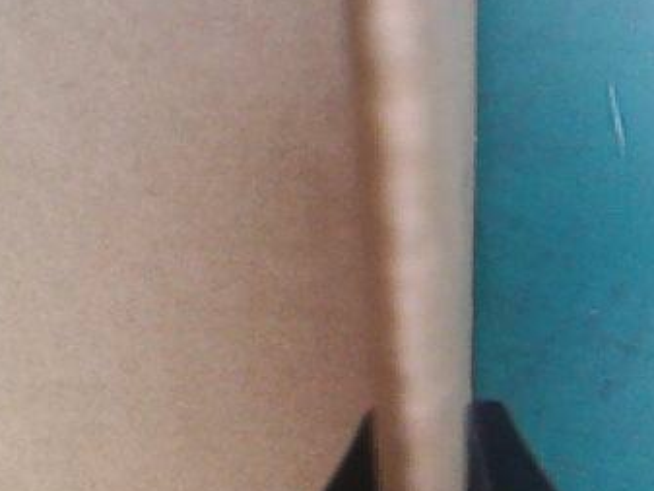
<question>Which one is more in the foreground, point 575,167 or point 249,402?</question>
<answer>Point 575,167.</answer>
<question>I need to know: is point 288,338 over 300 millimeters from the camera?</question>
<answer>No.</answer>
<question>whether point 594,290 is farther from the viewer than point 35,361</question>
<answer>No.</answer>
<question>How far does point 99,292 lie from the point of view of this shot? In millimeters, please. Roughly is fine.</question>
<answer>184 millimeters.</answer>
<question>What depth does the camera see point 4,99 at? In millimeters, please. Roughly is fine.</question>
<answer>177 millimeters.</answer>
